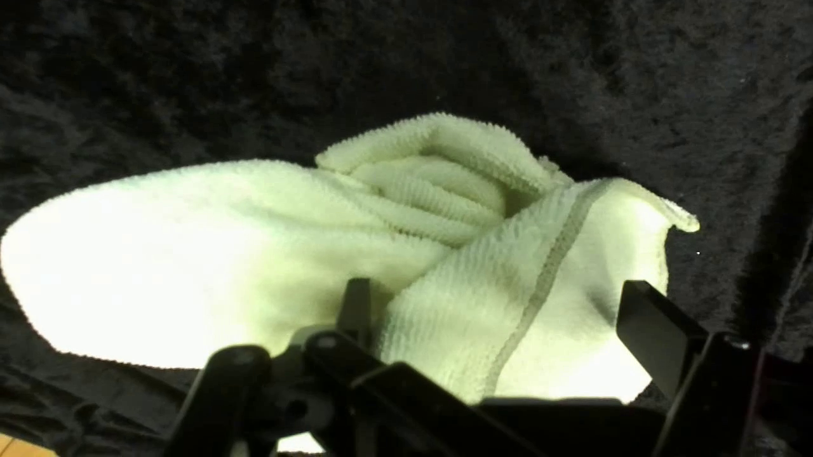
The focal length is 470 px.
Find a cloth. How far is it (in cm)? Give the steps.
Position in the image: (173, 264)
Edge pixels: (31, 210), (666, 282)
Apparent size = sqrt((666 - 31)^2 + (282 - 210)^2) = 639 px
Physical size ≈ 22.7 cm
Distance = focal length * physical size / apparent size = 470 * 22.7 / 639 = 16.7 cm
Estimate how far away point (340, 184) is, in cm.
16.4
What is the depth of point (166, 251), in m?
0.156
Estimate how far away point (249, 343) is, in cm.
16.4
